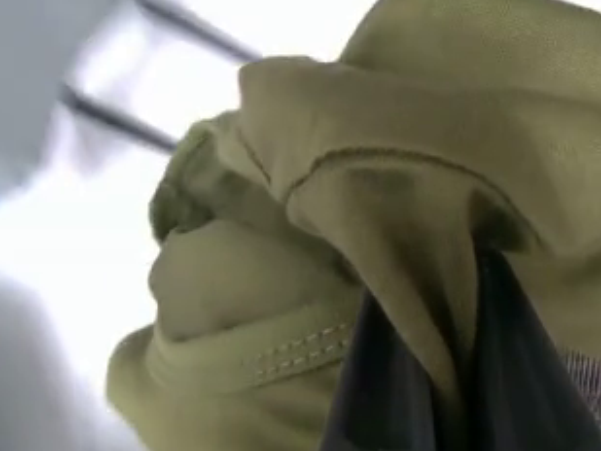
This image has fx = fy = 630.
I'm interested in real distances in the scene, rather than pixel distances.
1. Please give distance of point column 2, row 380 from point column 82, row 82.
Roughly 32.3 cm.
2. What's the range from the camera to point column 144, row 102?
Roughly 73.5 cm.
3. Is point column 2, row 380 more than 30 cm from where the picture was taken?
Yep.
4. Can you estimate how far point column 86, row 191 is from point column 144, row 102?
Roughly 11.9 cm.
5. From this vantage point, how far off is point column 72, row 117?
Roughly 71.5 cm.
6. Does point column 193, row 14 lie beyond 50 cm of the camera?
Yep.
